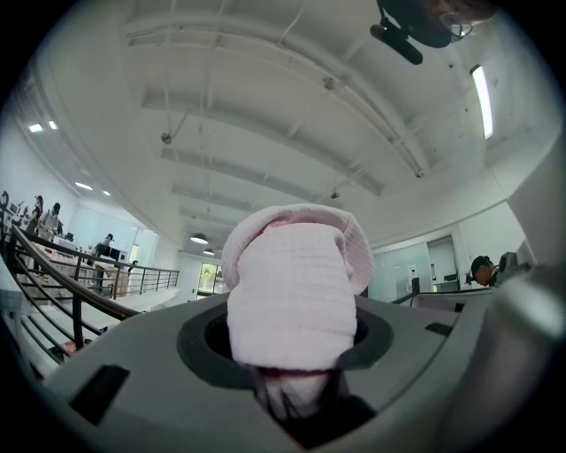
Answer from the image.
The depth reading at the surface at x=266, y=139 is 8 ft.
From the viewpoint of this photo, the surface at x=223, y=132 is 7 ft away.
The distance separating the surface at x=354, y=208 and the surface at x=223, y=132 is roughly 14 ft.
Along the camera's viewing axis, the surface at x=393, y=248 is 13 ft out.
